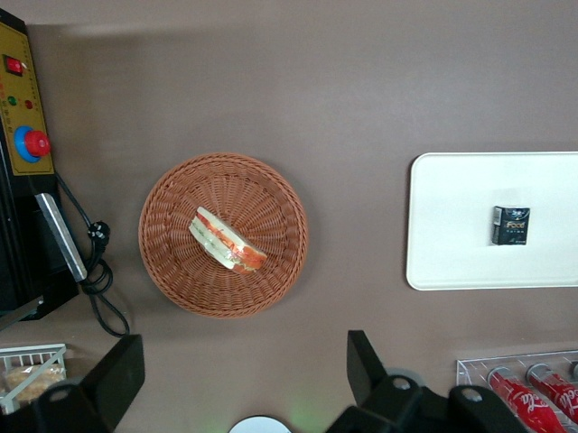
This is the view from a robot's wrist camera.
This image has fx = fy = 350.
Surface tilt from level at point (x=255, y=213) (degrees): 1
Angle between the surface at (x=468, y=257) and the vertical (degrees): 90
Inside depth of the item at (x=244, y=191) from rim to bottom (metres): 0.047
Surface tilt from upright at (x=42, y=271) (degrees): 2
